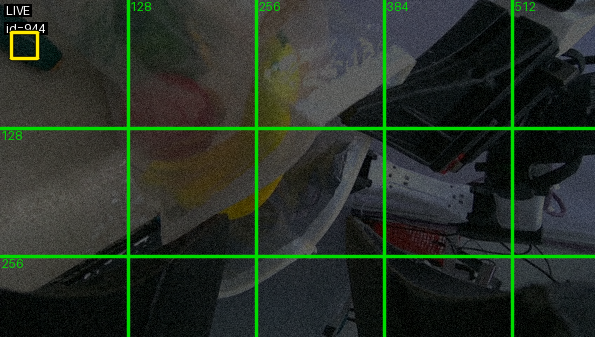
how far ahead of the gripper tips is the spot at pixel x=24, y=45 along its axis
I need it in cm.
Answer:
13.4
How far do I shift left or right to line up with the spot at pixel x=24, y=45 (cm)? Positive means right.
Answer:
-19.6
